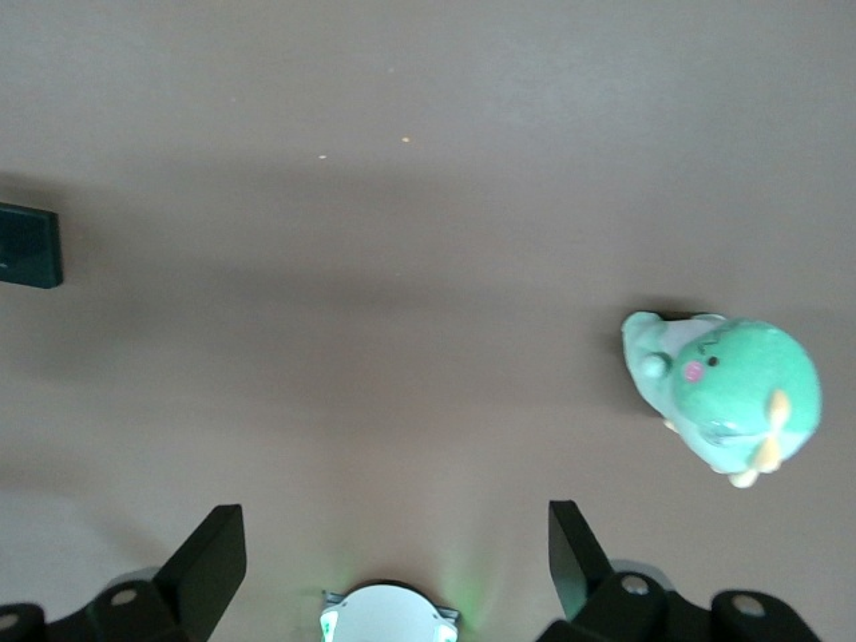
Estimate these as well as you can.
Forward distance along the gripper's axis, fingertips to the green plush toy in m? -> 0.216 m
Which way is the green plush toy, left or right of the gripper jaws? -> right
